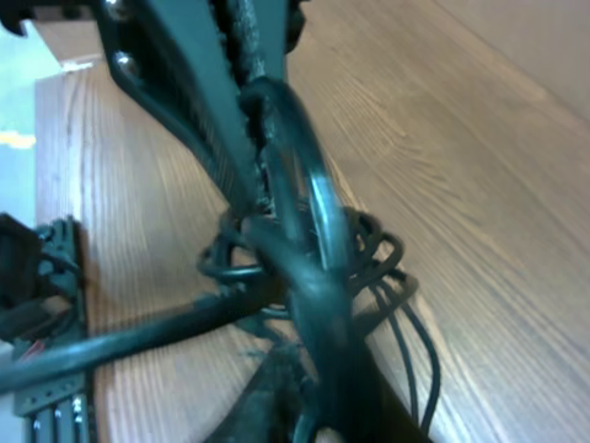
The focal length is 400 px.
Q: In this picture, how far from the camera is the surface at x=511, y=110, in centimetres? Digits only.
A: 60.0
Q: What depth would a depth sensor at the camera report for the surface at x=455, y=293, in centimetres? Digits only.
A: 44.6
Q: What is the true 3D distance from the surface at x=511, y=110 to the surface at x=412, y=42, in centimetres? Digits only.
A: 24.3
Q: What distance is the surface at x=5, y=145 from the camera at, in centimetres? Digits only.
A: 206.1
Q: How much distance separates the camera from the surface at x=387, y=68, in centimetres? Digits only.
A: 69.9
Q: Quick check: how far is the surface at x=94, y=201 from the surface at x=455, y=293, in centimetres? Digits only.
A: 51.4
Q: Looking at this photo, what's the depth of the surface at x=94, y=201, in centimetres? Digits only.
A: 60.4
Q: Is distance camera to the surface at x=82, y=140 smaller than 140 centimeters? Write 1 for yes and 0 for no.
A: 1
